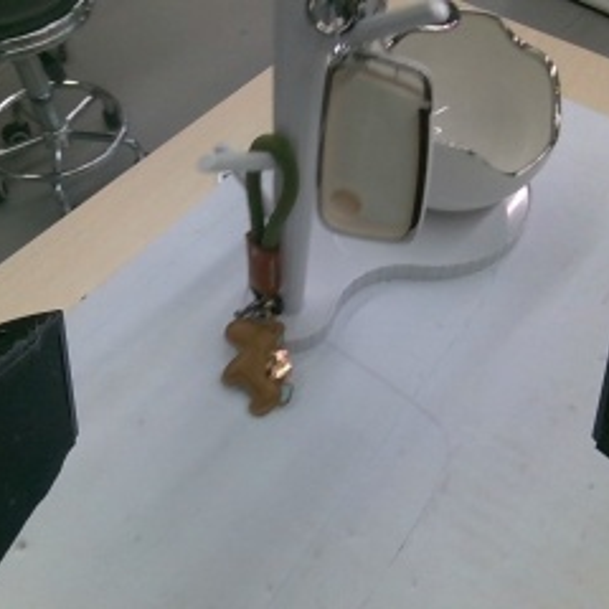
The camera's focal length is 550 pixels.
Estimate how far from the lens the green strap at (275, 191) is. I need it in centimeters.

24.5 centimeters.

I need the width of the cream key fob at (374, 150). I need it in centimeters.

3.7 centimeters.

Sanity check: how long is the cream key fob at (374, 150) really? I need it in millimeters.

63 millimeters.

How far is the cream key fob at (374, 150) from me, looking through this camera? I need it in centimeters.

19.5 centimeters.

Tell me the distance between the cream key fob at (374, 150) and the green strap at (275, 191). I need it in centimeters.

6.1 centimeters.

